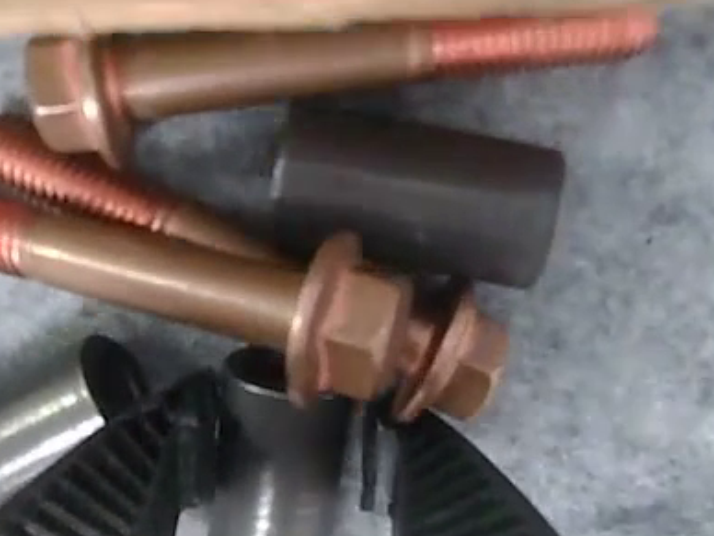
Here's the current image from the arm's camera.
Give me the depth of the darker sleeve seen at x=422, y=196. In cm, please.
Close to 9.8 cm.
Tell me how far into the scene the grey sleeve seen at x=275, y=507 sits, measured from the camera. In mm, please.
It's roughly 110 mm from the lens.
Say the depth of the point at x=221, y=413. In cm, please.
Around 11.1 cm.
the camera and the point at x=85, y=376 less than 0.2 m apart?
yes
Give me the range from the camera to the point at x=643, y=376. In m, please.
The depth is 0.120 m.
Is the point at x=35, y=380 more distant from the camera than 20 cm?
no
